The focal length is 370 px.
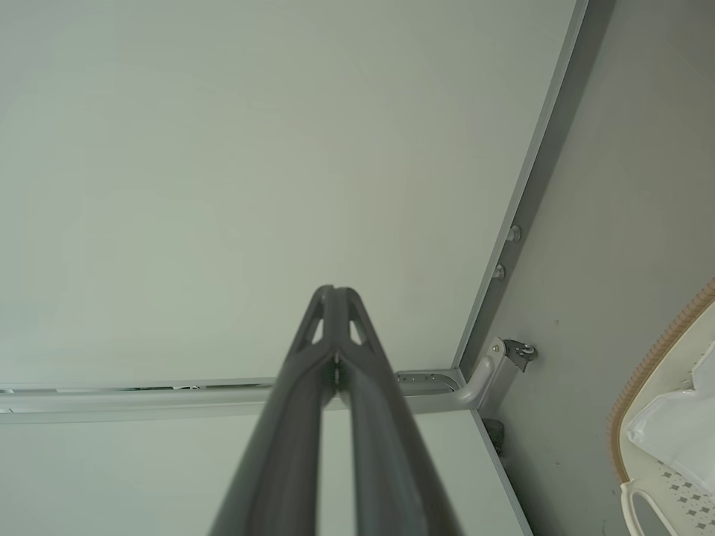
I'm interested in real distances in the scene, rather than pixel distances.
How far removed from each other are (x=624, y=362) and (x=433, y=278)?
0.329 metres

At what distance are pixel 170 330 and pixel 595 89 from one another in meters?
0.869

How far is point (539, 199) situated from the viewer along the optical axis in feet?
2.316

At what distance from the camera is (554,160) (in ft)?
2.168

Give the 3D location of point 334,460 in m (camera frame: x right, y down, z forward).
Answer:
(-0.043, 0.366, 0.687)

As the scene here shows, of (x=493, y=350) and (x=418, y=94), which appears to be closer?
(x=418, y=94)

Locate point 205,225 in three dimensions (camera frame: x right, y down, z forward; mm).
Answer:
(-269, -76, 620)

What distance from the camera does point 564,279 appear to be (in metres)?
0.644

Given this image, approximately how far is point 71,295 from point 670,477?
920 millimetres

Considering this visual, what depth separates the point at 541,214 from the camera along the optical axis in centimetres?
69.9

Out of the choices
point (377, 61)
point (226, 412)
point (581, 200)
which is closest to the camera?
point (377, 61)

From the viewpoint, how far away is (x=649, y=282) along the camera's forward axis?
491 millimetres

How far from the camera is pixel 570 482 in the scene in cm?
62.2

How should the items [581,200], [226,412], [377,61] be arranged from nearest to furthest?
[377,61] < [581,200] < [226,412]

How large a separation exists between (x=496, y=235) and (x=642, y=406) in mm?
391

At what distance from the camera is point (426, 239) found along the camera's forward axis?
696 millimetres

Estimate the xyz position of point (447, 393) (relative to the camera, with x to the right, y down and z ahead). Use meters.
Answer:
(0.193, 0.271, 0.804)

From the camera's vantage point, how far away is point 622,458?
1.248ft

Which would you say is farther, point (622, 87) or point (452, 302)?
point (452, 302)

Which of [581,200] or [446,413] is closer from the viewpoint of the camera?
[581,200]

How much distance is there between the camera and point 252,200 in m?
0.610

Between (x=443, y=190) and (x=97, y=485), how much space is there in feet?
2.598

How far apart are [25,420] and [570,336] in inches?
40.34
